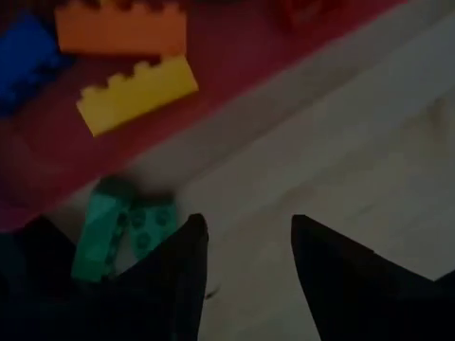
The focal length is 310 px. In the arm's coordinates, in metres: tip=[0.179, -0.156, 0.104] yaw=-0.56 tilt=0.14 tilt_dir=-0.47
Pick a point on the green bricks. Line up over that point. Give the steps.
Green bricks: pixel (101, 228)
Spot straight below the gripper: (216, 146)
Error right in the image: about -0.079 m
Error up in the image: about -0.049 m
Image right, in the arm's axes = (cos(yaw), sin(yaw)) = (cos(-0.56), sin(-0.56)) = (0.847, -0.531)
Image up, in the arm's axes = (-sin(yaw), cos(yaw)) = (0.531, 0.847)
Move = error right * image right + error up * image up = -0.079 * (0.847, -0.531) + (-0.049) * (0.531, 0.847) = (-0.093, 0.000) m
Target = tip + move = (0.179, -0.156) + (-0.093, 0.000) = (0.086, -0.156) m
Distance to move = sqrt((-0.093)^2 + 0.000^2) = 0.093 m
Lined up to begin with (within 0.02 m)? 0.093 >= 0.02, so no
